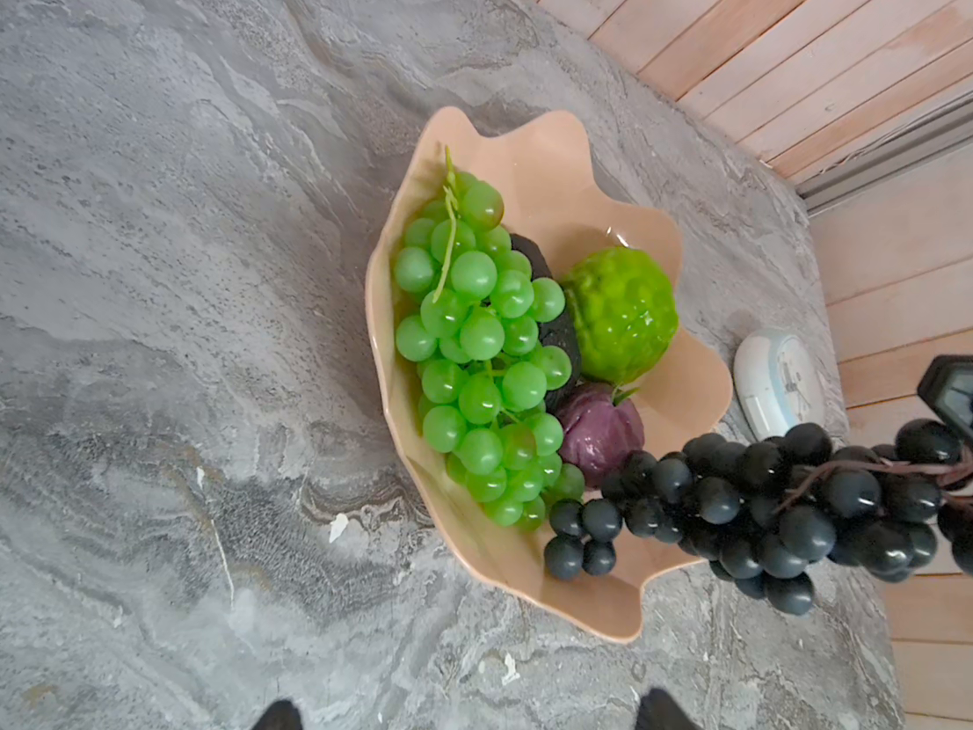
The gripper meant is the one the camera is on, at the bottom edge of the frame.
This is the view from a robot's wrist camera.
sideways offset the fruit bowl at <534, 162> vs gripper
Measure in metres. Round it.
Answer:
Just about 0.03 metres right.
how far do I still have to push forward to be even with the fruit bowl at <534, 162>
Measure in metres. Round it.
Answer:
About 0.27 metres, forward only.
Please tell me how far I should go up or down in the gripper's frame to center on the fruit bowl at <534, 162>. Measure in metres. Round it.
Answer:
It's 0.05 metres up in the gripper's frame.
